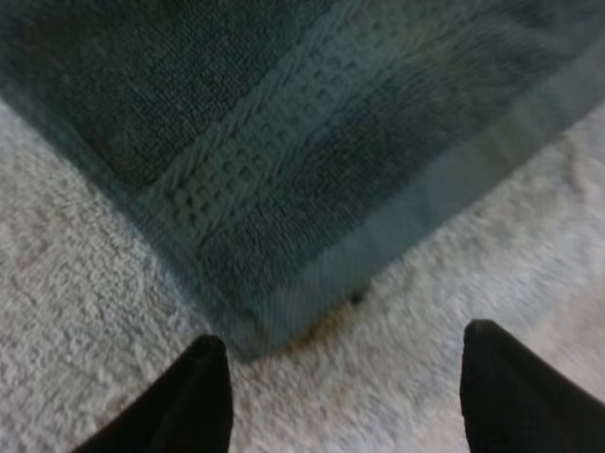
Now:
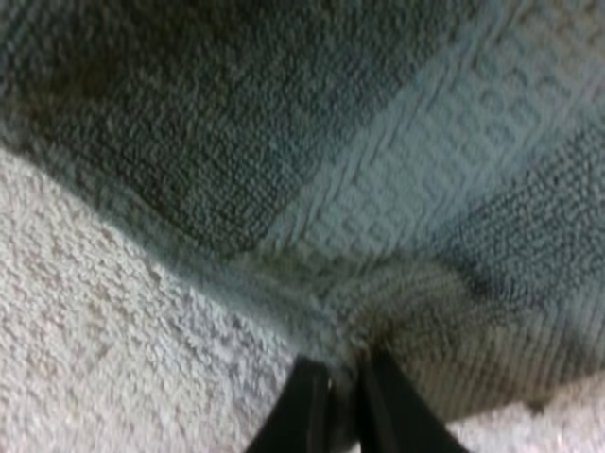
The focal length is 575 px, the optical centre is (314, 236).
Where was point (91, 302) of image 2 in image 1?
[38, 204]
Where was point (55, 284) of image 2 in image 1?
[13, 190]
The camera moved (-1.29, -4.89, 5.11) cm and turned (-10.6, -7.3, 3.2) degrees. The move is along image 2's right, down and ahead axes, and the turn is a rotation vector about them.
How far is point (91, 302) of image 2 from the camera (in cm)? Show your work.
Match in image 1: (38, 204)
Lens distortion: small
With the camera's turn undone = (38, 204) rotated by (10.6, 7.3, -3.2) degrees = (114, 113)
Shift in y = 113 - 302 = -189 px
Pixels from centre = 113 - 236 = -123 px
Depth = (focal length * move down - pixels from centre * move ahead) / shift = (575 * (-4.89) - (-123) * 5.11) / (-189) = (-2811.75 - (-628.53)) / (-189) = -2183.22 / (-189) = 11.6 cm
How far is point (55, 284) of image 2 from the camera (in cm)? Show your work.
Match in image 1: (13, 190)
Lens distortion: small
With the camera's turn undone = (13, 190) rotated by (10.6, 7.3, -3.2) degrees = (89, 100)
Shift in y = 100 - 284 = -184 px
Pixels from centre = 100 - 236 = -136 px
Depth = (focal length * move down - pixels from centre * move ahead) / shift = (575 * (-4.89) - (-136) * 5.11) / (-184) = (-2811.75 - (-694.96)) / (-184) = -2116.79 / (-184) = 11.5 cm
